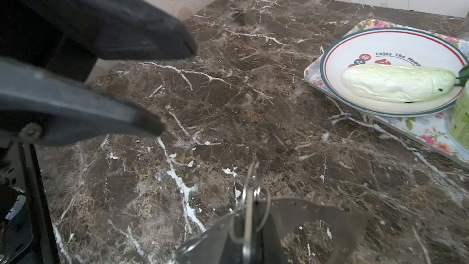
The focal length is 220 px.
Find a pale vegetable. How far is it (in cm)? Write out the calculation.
Location: (391, 83)
Endpoints: (397, 101), (399, 66)
Size in the image = √((399 − 397)² + (101 − 66)²) = 35 px
Physical size ≈ 4.5 cm
Depth = focal length × physical size ÷ size in the image = 220 × 4.5 ÷ 35 = 28.3 cm
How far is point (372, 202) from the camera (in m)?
0.245
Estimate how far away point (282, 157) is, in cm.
30.8
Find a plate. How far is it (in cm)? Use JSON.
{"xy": [393, 46], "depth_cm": 38.3}
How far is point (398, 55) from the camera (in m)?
0.372
